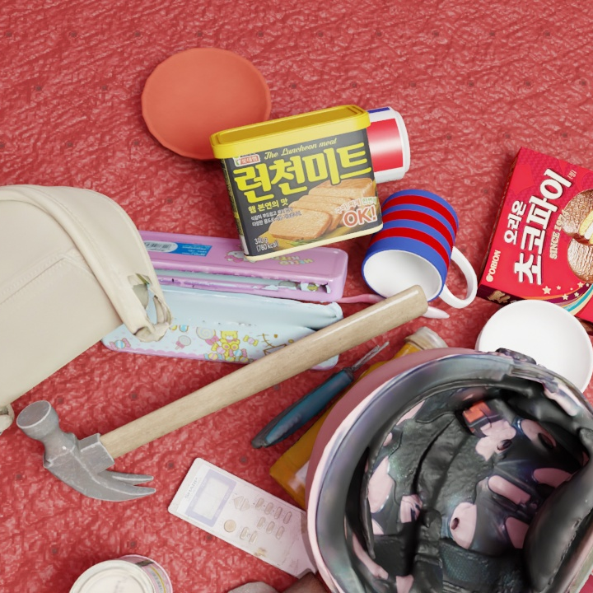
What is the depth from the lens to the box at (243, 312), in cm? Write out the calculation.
Opposite edges: (141, 239), (347, 259)
Actual span parallel to the image plane: about 18.5 cm
Span in the image = sqrt((347 - 141)^2 + (259 - 239)^2) = 207 px
Focal length: about 760 px
Depth = focal length * actual span / span in the image = 760 * 18.5 / 207 = 67.9 cm
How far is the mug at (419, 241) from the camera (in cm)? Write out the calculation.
Opposite edges: (428, 191), (428, 301)
Actual span parallel to the image plane: about 10.1 cm
Span in the image = 301 - 191 = 110 px
Depth = focal length * actual span / span in the image = 760 * 10.1 / 110 = 69.8 cm
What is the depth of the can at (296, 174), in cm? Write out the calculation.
Opposite edges: (215, 156), (371, 122)
Actual span parallel to the image plane: about 13.7 cm
Span in the image = sqrt((371 - 215)^2 + (156 - 122)^2) = 160 px
Depth = focal length * actual span / span in the image = 760 * 13.7 / 160 = 65.1 cm
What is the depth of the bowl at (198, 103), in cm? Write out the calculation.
Opposite edges: (141, 104), (271, 104)
Actual span parallel to the image plane: about 12.7 cm
Span in the image = 271 - 141 = 130 px
Depth = focal length * actual span / span in the image = 760 * 12.7 / 130 = 74.2 cm
